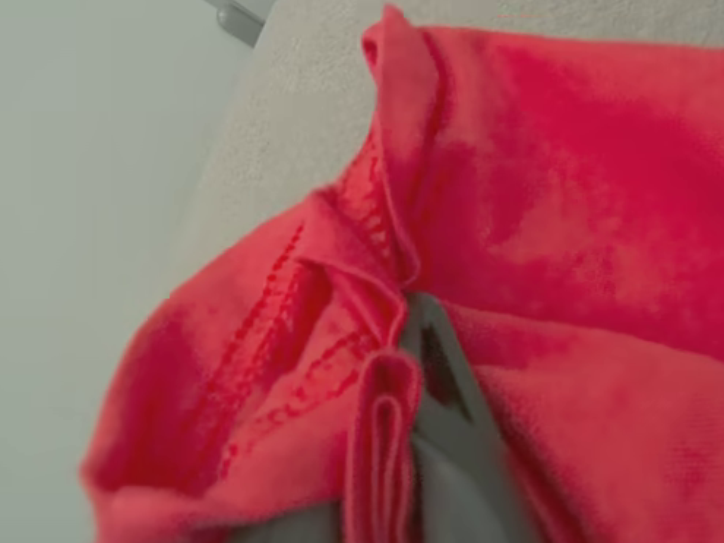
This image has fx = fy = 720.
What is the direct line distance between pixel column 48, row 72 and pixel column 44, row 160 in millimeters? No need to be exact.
125 mm
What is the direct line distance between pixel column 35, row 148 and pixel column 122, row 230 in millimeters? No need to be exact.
165 mm
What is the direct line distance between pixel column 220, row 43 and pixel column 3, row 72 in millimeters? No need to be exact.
325 mm
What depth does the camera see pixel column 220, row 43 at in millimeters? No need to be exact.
1145 mm
